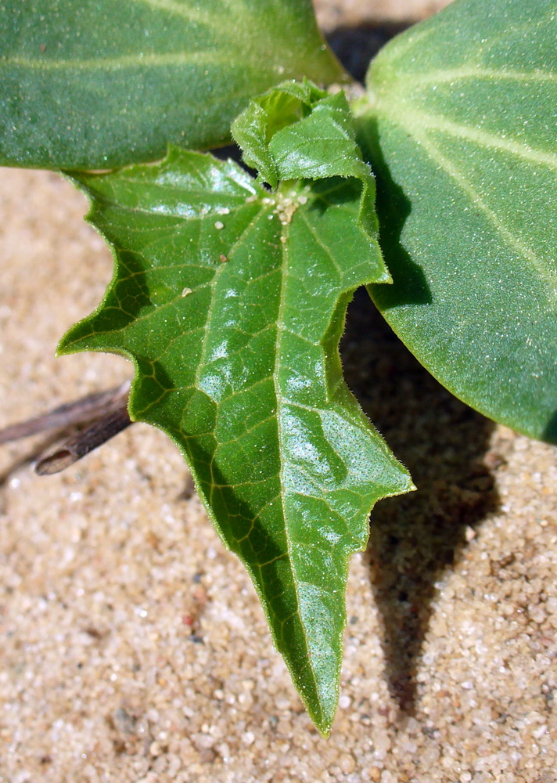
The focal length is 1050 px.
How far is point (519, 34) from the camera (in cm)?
7.2
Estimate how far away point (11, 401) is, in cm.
9.8
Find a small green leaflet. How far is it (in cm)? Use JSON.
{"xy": [257, 368], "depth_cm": 7.0}
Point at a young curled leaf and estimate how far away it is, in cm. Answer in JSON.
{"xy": [304, 142], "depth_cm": 7.0}
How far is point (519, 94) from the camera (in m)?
0.07
